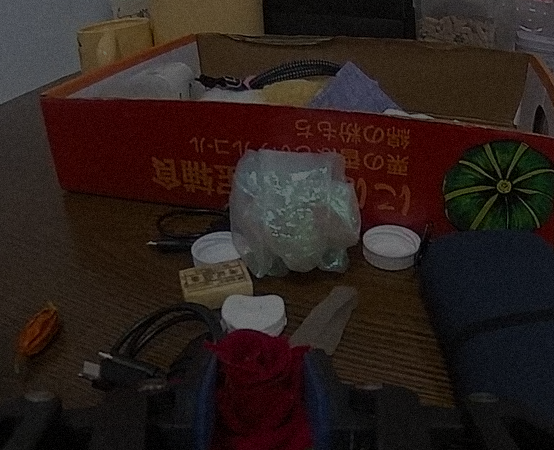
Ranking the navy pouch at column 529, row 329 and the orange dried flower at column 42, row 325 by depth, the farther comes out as the orange dried flower.
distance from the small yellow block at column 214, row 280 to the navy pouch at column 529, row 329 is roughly 5.4 inches
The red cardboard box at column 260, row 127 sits 10.7 inches from the camera.
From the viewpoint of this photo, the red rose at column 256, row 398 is 5.2 inches away.
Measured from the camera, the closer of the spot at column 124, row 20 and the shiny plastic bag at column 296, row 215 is the shiny plastic bag at column 296, row 215.
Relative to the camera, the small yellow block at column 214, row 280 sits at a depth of 9.3 inches.
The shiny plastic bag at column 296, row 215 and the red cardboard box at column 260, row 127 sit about 2.6 inches from each other.
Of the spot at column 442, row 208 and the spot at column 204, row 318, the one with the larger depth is the spot at column 442, row 208.
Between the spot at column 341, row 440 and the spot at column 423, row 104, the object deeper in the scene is the spot at column 423, row 104.
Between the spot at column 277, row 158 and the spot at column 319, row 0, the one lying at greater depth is the spot at column 319, row 0.
